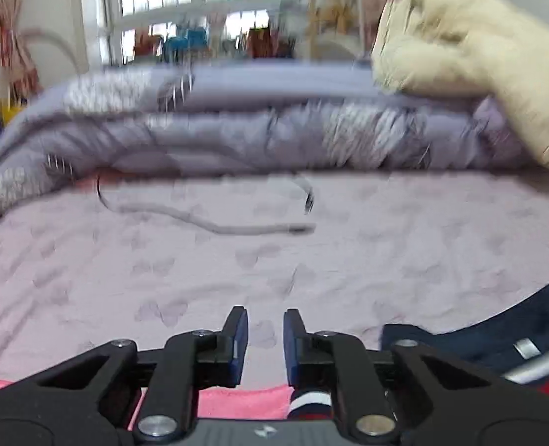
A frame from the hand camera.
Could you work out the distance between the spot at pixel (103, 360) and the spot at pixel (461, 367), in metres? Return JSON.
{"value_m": 0.090}
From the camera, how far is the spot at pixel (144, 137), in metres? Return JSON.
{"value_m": 0.659}
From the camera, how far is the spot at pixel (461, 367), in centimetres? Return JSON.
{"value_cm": 7.8}
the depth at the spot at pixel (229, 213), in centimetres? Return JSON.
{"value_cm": 54.5}
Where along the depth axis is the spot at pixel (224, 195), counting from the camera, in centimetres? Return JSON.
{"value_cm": 60.4}
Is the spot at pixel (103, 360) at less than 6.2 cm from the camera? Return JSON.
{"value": false}
